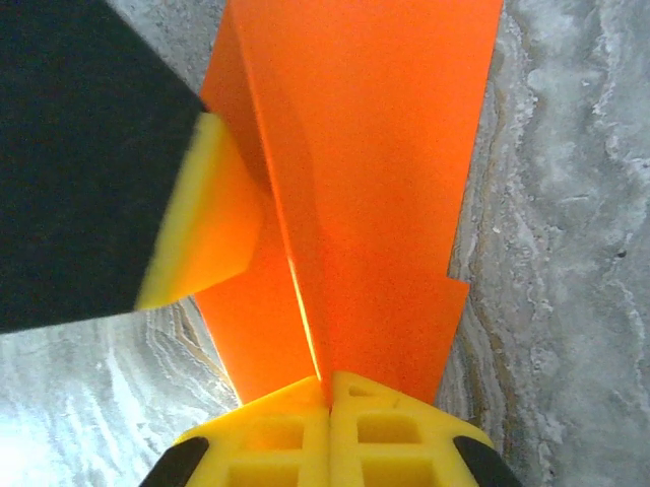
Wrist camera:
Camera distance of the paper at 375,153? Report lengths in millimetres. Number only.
115
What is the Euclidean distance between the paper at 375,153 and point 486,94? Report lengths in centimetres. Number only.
3.5
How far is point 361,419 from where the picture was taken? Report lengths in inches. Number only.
2.8
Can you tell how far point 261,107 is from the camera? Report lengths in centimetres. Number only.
13.2
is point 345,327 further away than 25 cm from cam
no
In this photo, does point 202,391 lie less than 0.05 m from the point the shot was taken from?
no
